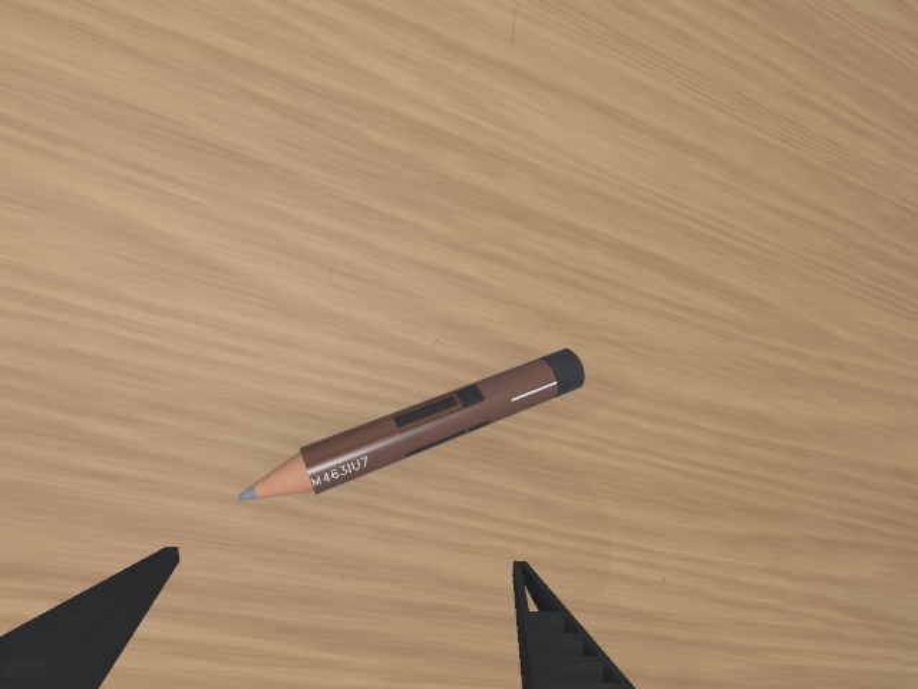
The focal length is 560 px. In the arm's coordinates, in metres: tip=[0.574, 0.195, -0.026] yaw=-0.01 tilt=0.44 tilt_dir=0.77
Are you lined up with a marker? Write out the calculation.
Marker: at (420, 427)
Going straight down, the gripper lands at: (326, 504)
Gap right in the image: about 0.028 m
Gap up in the image: about 0.028 m
Image right, in the arm's axes = (cos(yaw), sin(yaw)) = (cos(-0.01), sin(-0.01)) = (1.000, -0.010)
Image up, in the arm's axes = (-sin(yaw), cos(yaw)) = (0.010, 1.000)
Move = gap right * image right + gap up * image up = 0.028 * (1.000, -0.010) + 0.028 * (0.010, 1.000) = (0.028, 0.028) m
New position = tip + move = (0.574, 0.195) + (0.028, 0.028) = (0.602, 0.223) m
Distance to move = sqrt(0.028^2 + 0.028^2) = 0.040 m
Lined up (within 0.02 m)? 0.040 >= 0.02, so no
